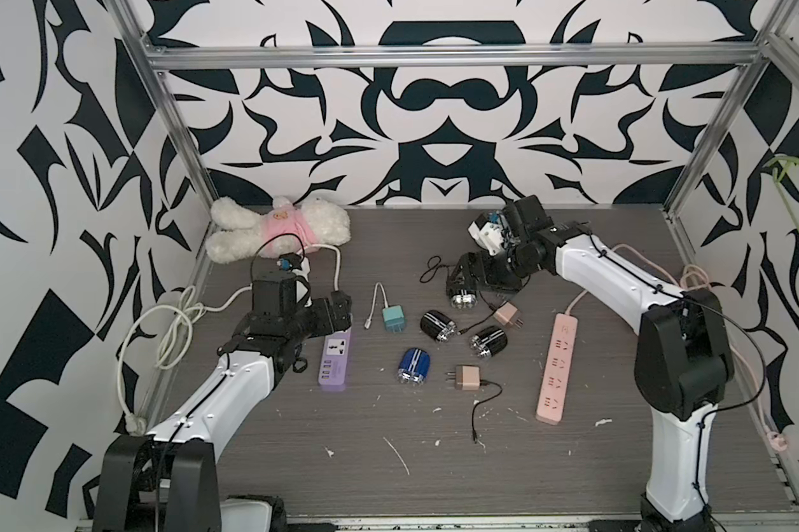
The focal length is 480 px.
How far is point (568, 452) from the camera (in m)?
0.853
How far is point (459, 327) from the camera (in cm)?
99.4
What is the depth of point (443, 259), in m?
1.107
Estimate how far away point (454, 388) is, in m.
0.923
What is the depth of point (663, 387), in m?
0.543
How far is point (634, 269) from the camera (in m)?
0.614
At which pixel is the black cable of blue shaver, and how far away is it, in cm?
(484, 381), 91.7 cm
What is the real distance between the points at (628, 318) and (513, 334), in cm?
40.5
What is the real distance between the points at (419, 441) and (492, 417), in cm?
14.1
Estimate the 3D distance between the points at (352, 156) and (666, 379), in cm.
84.9
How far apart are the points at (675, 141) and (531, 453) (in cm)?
78.4
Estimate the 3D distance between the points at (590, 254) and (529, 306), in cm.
37.7
